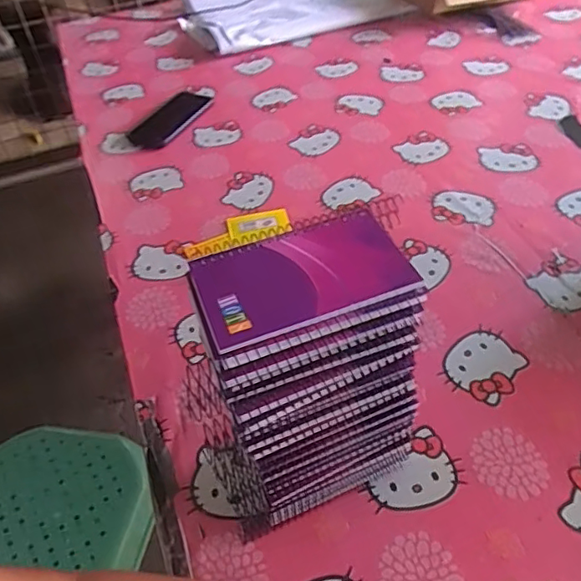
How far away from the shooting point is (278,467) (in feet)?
1.381

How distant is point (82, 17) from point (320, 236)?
1336mm

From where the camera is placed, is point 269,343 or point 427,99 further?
point 427,99

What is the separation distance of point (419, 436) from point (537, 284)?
25.0cm

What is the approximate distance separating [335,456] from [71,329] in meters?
1.563

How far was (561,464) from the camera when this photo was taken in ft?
1.636

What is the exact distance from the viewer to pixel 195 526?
1.595 ft

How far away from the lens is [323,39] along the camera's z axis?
1.176m

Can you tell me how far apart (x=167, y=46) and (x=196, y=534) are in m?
1.075

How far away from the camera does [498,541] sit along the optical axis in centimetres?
46.2

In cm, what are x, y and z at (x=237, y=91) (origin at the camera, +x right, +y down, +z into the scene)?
(-9.8, -37.2, 105.8)

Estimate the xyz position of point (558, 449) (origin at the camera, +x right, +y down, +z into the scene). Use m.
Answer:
(0.239, 0.142, 0.508)

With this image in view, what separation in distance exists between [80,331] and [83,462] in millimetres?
1066

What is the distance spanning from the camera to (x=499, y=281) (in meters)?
0.661

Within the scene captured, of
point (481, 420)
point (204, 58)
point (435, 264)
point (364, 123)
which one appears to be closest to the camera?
point (481, 420)

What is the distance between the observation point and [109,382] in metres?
1.820

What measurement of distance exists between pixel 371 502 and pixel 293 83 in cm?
80.1

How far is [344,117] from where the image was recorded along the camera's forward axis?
0.947 m

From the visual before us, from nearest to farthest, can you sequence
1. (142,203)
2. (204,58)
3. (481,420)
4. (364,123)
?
(481,420), (142,203), (364,123), (204,58)

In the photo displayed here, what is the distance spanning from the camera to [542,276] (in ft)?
2.157

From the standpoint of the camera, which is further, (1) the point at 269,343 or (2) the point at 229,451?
(2) the point at 229,451

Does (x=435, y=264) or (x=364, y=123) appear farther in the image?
(x=364, y=123)

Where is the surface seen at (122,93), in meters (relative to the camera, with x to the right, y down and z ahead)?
(-0.325, -0.382, 1.097)
